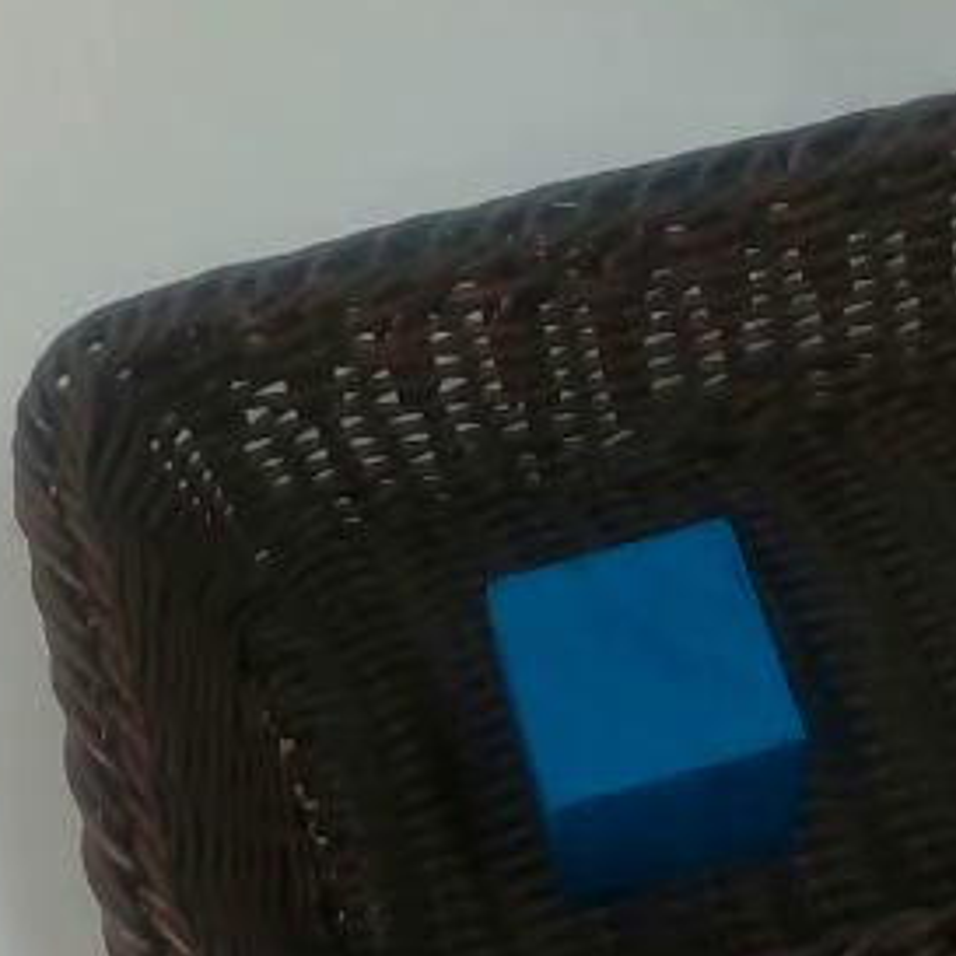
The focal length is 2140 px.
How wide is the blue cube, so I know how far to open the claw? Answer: 0.050 meters.
